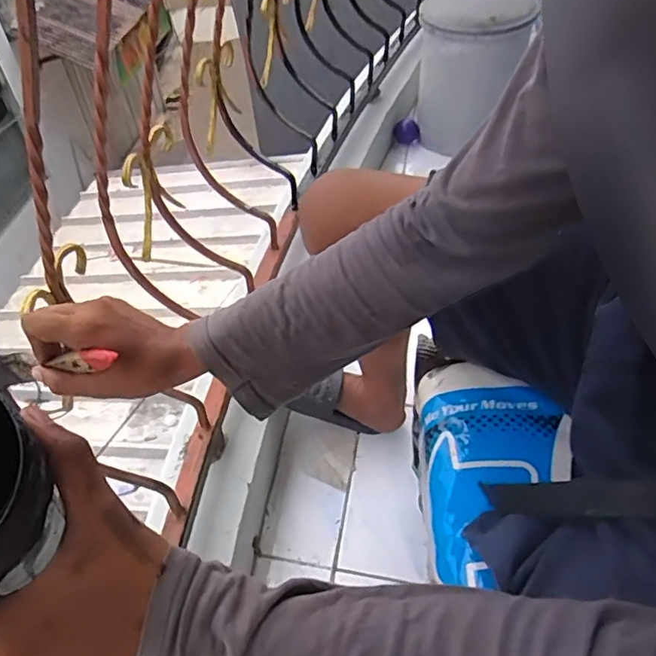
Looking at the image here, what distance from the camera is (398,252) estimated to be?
0.448 meters

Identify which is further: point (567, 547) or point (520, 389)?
point (520, 389)

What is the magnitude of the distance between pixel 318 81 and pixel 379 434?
0.925 metres

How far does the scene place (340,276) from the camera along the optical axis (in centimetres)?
46.4

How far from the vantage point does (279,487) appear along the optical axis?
92.4cm

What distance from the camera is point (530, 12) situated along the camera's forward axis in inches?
50.93

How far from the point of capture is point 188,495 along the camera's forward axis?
0.740 m

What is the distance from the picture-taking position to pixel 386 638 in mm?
258

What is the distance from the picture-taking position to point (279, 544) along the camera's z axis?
86.4cm

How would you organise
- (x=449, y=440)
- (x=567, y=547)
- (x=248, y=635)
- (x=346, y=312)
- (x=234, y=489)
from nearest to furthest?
(x=248, y=635) → (x=567, y=547) → (x=346, y=312) → (x=449, y=440) → (x=234, y=489)

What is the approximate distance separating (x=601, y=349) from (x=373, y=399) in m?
0.482

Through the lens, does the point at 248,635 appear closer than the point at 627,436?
Yes

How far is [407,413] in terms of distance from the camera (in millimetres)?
941

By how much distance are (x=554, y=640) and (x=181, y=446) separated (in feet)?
2.234

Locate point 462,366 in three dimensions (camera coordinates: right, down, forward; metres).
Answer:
(0.147, 0.043, 0.642)

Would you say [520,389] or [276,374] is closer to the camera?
[276,374]

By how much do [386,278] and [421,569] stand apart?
544 millimetres

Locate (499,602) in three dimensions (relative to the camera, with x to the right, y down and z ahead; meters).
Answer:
(0.086, 0.138, 0.291)

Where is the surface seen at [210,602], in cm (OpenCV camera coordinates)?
(-5.3, 12.3, 25.2)

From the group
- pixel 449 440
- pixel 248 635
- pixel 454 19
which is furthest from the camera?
pixel 454 19

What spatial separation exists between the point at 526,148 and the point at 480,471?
31.7 centimetres

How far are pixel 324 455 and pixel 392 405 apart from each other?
0.145 m

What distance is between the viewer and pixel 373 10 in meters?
1.699
